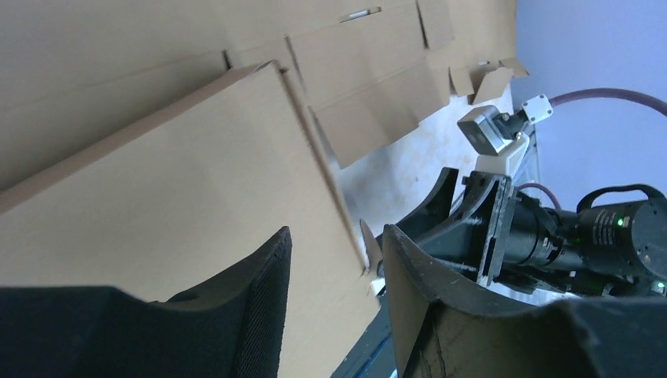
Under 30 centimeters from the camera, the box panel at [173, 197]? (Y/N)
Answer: Y
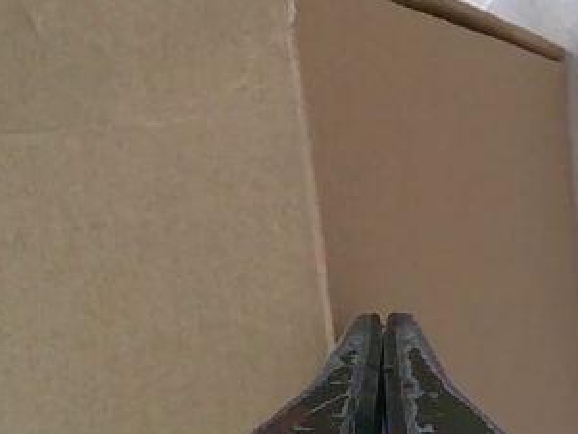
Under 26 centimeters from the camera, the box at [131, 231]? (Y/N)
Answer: Y
